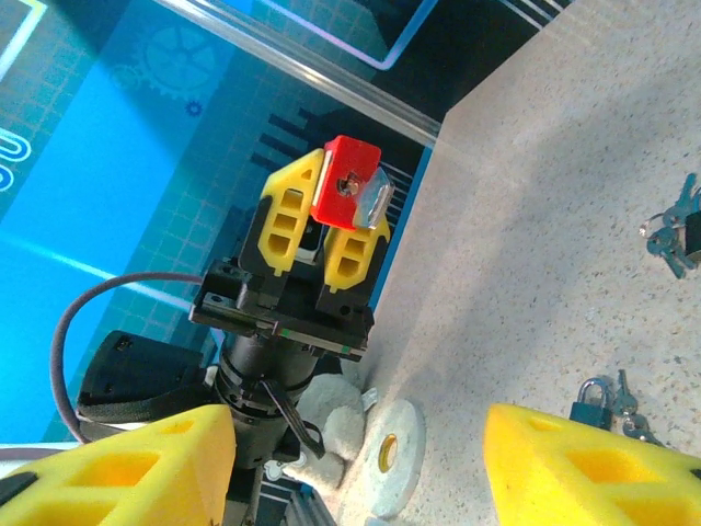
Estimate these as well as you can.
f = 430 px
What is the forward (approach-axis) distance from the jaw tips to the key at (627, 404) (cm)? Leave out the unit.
12.1
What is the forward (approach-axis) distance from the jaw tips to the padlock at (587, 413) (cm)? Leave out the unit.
12.9
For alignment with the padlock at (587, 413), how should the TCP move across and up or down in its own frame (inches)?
5.7 right, 4.9 down
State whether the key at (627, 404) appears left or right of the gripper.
right
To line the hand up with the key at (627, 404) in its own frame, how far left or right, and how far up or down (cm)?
16.0 right, 11.1 down
